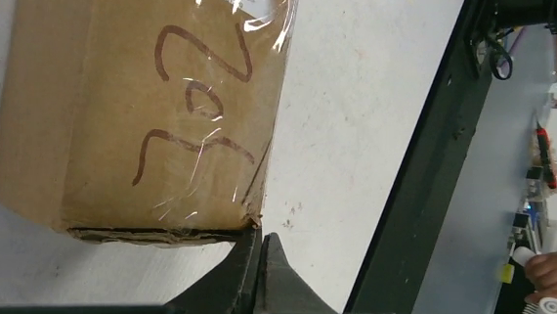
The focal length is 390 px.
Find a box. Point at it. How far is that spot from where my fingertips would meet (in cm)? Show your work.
Where the fingertips would meet: at (261, 240), depth ≈ 14.9 cm
Box: at (143, 88), depth ≈ 10.0 cm
Ahead = object depth − fingertip depth = 10.0 − 14.9 = -4.9 cm
Right of the fingertips ≈ -2.9 cm
Down from the fingertips ≈ -4.5 cm
Distance = √(ahead² + right² + down²) = √((-4.9)² + (-2.9)² + (-4.5)²) = 7.3 cm
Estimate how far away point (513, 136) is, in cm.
69.2
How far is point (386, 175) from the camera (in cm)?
36.0
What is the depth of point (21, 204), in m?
0.116
